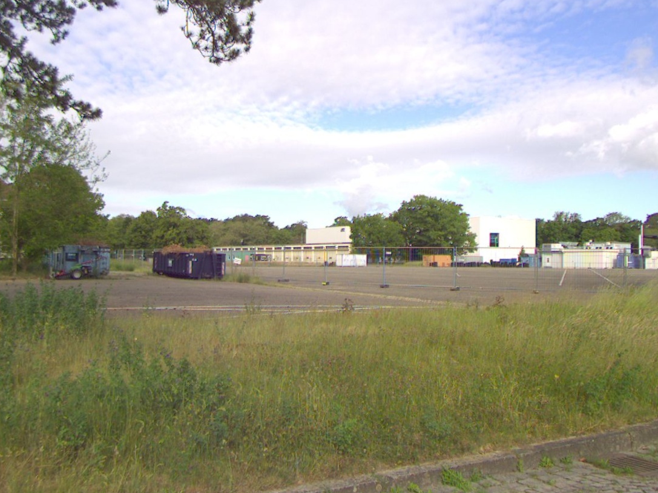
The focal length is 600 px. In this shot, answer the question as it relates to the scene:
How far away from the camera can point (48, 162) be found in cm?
2707

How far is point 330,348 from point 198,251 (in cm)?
2853

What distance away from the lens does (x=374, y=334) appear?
28.7ft

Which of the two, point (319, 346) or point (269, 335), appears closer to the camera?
point (319, 346)

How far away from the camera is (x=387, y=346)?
7.84 m

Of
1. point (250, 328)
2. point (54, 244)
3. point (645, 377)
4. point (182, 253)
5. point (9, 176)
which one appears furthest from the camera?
point (182, 253)

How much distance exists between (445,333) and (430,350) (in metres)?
1.39

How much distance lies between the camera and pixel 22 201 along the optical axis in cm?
2513

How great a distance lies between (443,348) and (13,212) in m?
26.3

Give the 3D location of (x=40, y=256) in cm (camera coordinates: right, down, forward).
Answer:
(-1588, 53, 3136)

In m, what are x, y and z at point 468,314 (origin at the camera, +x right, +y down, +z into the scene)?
(2.41, 1.16, 10.83)

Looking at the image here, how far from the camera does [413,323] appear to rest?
938 cm

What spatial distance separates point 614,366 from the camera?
7.11 m

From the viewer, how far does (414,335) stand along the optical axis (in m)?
8.28

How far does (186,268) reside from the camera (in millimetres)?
34718

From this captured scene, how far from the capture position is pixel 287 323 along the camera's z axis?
939 centimetres

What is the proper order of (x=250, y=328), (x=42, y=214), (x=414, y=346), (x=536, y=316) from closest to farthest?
(x=414, y=346) → (x=250, y=328) → (x=536, y=316) → (x=42, y=214)

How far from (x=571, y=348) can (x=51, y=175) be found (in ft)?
83.0

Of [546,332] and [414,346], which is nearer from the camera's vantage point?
[414,346]

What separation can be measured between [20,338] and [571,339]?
6626 millimetres

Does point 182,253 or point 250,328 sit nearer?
point 250,328

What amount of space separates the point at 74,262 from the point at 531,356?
26.9 meters

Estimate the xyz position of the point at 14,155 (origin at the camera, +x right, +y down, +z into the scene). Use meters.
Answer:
(-14.56, -4.04, 26.20)
